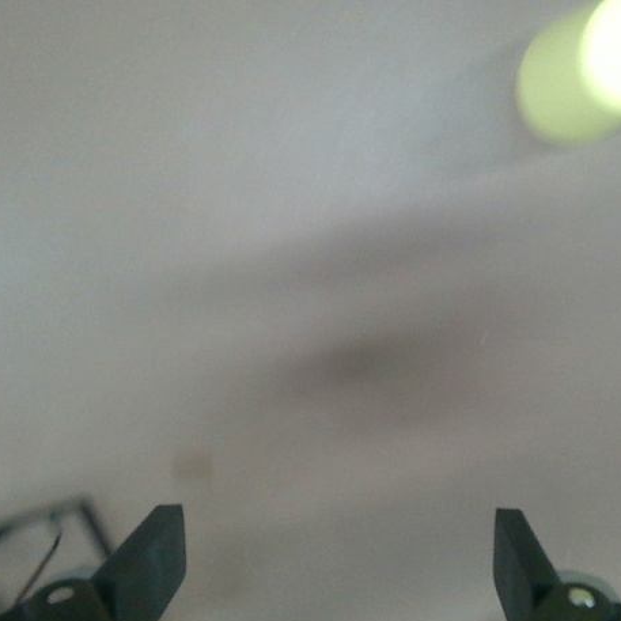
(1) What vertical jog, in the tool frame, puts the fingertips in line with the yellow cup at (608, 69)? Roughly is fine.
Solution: 7 in up
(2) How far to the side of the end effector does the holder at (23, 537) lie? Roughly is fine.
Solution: 10 in to the left
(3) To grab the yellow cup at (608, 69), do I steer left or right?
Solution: Right
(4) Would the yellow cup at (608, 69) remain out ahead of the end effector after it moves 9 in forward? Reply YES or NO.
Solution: NO
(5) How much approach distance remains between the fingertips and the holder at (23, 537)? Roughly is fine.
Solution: About 9 in
